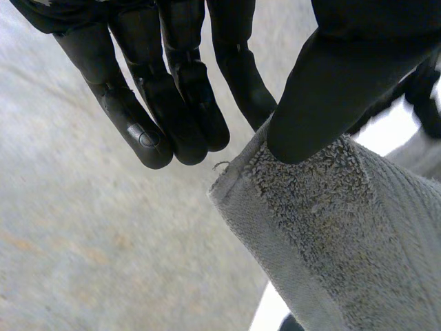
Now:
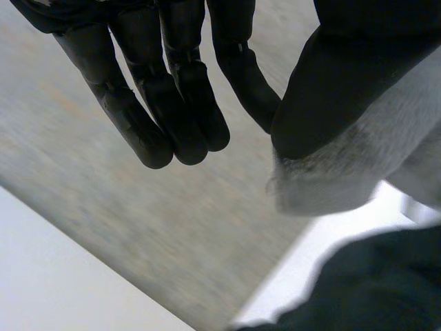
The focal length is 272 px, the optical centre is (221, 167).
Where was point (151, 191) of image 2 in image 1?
[117, 304]
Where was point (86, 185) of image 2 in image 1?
[50, 318]
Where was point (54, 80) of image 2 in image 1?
[7, 223]
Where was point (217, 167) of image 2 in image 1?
[174, 266]
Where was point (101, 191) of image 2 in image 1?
[67, 319]
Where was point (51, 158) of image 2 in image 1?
[9, 301]
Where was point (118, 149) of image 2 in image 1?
[79, 274]
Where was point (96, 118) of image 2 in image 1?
[53, 249]
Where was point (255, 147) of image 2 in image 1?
[203, 240]
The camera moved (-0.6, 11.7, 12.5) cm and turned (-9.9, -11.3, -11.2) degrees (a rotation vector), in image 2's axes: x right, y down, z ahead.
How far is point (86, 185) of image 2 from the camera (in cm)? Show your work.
In image 1: (50, 318)
Lens distortion: small
Without the rotation = (50, 318) rotated by (9.9, 11.3, 11.2) degrees = (108, 226)
Parallax in y = 226 - 185 = 41 px
Pixels from centre = 226 - 167 = 59 px
Depth = (focal length * move down - pixels from centre * move ahead) / parallax = (272 * 11.7 - 59 * 12.5) / 41 = (3182.4 - 737.5) / 41 = 2444.9 / 41 = 59.6 cm
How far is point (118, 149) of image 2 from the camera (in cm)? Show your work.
In image 1: (79, 274)
Lens distortion: small
Without the rotation = (79, 274) rotated by (9.9, 11.3, 11.2) degrees = (134, 196)
Parallax in y = 196 - 149 = 47 px
Pixels from centre = 196 - 167 = 29 px
Depth = (focal length * move down - pixels from centre * move ahead) / parallax = (272 * 11.7 - 29 * 12.5) / 47 = (3182.4 - 362.5) / 47 = 2819.9 / 47 = 60.0 cm
